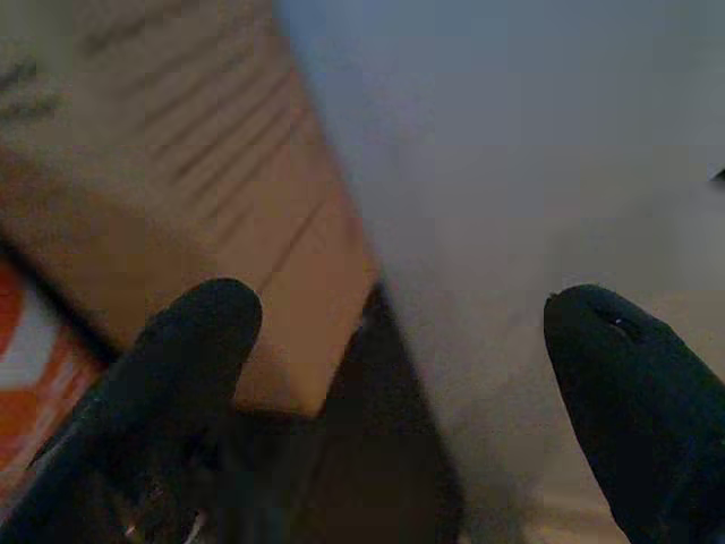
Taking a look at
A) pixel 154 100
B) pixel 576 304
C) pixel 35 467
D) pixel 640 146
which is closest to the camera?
pixel 35 467

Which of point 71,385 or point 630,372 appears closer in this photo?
point 630,372

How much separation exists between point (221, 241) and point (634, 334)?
231 mm

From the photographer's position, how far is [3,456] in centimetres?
29.1

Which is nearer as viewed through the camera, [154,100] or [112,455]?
[112,455]

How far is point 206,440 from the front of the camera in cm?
7.7

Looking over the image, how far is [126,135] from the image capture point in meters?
0.221

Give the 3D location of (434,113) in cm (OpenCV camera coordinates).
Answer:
(5.1, -12.0, 33.3)

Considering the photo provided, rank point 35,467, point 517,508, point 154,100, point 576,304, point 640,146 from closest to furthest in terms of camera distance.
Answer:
point 35,467
point 576,304
point 154,100
point 640,146
point 517,508

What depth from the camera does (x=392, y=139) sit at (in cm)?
35.7

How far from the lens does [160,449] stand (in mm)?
63

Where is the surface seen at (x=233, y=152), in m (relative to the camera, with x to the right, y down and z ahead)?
(-0.077, -0.074, 0.267)

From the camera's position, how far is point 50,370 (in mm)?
314

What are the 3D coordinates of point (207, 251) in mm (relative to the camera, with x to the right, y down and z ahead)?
(-91, -16, 265)

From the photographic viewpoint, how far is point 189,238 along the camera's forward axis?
260 millimetres

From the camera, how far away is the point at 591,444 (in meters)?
0.080

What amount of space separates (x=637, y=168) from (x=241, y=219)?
26.8 centimetres

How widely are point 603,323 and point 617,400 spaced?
14mm

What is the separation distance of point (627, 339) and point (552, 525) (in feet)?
2.954

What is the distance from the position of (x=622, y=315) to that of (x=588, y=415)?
19 mm

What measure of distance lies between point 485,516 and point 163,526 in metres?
0.913

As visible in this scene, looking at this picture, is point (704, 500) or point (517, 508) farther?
point (517, 508)

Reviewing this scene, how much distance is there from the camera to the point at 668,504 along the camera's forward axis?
61 mm
